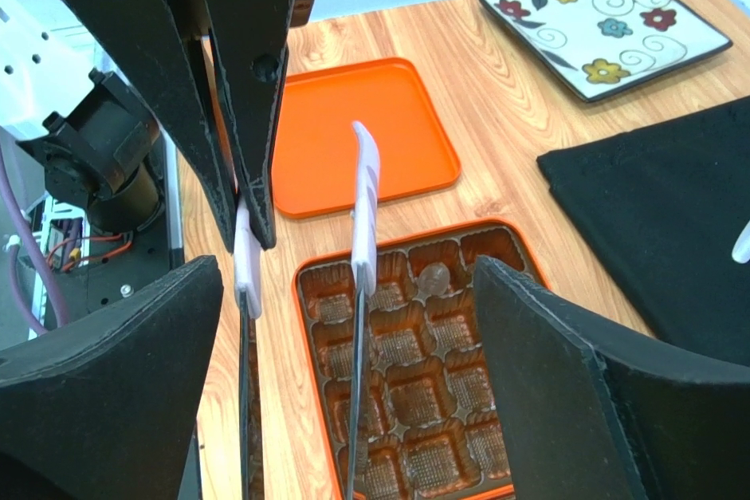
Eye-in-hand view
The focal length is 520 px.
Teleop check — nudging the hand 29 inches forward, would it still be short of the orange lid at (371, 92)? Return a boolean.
False

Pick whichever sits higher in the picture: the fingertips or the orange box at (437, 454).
The fingertips

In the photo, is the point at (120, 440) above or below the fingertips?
Below

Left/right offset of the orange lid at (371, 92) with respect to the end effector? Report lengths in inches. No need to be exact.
Right by 1 inch

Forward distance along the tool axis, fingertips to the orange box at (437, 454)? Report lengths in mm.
16 millimeters

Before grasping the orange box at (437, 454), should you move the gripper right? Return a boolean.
True

